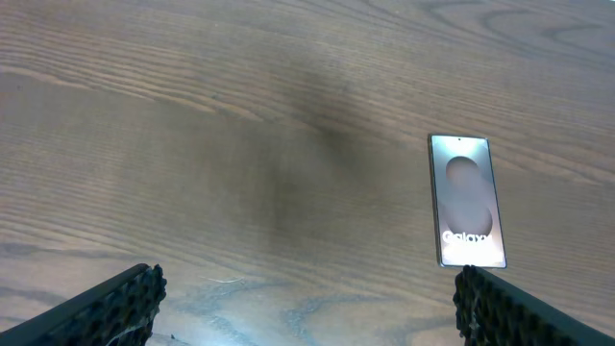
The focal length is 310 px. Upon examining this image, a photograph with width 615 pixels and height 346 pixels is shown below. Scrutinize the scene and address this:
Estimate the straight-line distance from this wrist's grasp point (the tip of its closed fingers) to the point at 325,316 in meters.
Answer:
0.257

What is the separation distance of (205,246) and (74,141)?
204 mm

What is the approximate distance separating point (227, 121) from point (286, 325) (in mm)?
245

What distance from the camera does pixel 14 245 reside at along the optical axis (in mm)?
322

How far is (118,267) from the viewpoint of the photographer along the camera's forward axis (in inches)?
12.74

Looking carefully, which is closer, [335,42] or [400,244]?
[400,244]

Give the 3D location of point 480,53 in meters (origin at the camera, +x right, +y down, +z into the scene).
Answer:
(0.256, -0.180, 0.463)

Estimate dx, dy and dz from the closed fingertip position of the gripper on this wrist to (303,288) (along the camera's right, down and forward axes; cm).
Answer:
(-0.6, 8.9, 23.6)

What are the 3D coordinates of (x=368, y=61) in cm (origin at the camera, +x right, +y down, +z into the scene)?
(8.3, -15.9, 44.0)

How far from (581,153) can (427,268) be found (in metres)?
0.280

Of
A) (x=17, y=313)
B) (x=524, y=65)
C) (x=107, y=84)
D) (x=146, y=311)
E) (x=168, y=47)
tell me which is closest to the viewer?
(x=146, y=311)

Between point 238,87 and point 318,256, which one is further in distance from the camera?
point 238,87

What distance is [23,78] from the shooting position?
38.7 cm

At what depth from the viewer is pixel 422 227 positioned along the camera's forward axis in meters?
0.365

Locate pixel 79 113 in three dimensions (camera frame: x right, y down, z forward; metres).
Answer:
(-0.282, -0.073, 0.377)

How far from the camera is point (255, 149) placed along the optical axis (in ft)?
1.248

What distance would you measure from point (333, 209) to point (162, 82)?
0.273 meters

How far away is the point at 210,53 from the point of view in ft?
1.389

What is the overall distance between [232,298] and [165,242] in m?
0.094

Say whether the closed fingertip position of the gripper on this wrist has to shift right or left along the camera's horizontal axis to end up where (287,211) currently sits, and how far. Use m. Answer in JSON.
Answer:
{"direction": "left", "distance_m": 0.024}

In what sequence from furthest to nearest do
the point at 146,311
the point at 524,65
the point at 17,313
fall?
the point at 524,65 → the point at 17,313 → the point at 146,311

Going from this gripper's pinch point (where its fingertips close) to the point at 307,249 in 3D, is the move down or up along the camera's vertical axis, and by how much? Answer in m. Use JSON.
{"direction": "down", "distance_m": 0.050}

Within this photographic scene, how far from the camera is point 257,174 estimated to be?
37.0cm

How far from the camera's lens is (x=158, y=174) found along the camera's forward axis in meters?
0.360

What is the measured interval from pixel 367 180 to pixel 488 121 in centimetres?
19.6

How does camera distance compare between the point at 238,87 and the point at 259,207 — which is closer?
the point at 259,207

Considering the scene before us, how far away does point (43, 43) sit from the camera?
1.332ft
